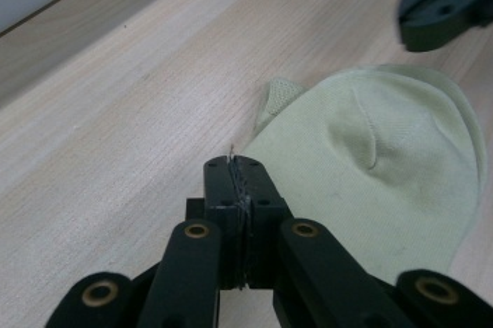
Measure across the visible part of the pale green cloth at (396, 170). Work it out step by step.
Actual span ≈ 10.1 cm
Endpoints: (258, 118), (478, 201)
Span in the image = √((478 - 258)² + (201 - 118)²) = 235 px
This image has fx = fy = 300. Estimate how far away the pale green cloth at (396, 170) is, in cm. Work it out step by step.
Distance from the camera = focal length · actual span / span in the image = 300 · 10.1 / 235 = 12.9 cm
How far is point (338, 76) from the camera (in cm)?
14.6
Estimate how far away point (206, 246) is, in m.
0.064
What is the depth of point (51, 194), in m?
0.118
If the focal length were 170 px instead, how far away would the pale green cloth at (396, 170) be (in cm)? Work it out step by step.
Distance from the camera = focal length · actual span / span in the image = 170 · 10.1 / 235 = 7.3 cm
